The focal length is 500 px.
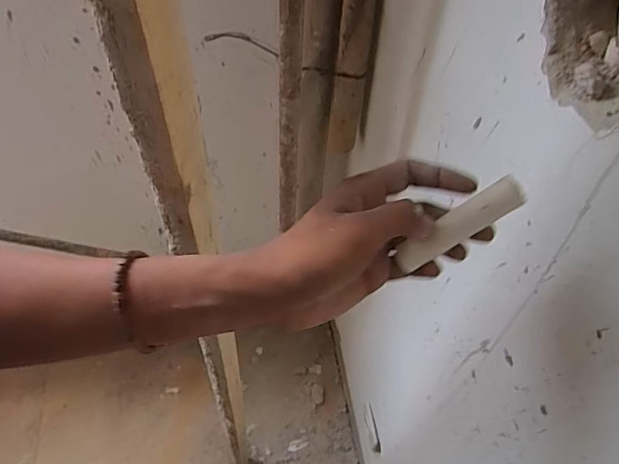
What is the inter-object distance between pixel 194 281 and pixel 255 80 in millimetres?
589

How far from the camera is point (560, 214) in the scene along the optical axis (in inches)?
13.00

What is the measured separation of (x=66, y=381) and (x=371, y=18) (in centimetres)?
125.9

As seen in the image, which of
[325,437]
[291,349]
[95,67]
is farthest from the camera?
[291,349]

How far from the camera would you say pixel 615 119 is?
27.5 centimetres

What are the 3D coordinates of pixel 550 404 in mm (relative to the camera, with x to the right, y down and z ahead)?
(181, 129, 370)

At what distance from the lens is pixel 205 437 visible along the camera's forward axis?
1317 mm

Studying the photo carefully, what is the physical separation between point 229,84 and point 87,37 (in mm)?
217

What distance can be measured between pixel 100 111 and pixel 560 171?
0.724 metres

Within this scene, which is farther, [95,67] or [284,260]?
[95,67]

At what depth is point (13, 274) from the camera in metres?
0.310

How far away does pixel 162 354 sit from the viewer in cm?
142.1

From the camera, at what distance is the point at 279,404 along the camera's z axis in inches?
54.60

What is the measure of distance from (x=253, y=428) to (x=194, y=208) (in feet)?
3.597

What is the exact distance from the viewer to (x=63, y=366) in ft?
4.640

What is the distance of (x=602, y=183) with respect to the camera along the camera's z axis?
0.286m

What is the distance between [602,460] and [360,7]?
55.6 cm

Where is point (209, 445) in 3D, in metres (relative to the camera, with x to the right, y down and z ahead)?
(-0.263, 0.564, 1.304)

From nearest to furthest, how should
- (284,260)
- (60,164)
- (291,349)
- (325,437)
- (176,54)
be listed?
(284,260) → (176,54) → (60,164) → (325,437) → (291,349)

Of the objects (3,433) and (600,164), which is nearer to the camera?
(600,164)

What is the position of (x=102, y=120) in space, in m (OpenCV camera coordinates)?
(-0.348, -0.187, 0.832)

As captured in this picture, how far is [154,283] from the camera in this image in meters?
0.293

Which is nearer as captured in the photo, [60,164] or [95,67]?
[95,67]
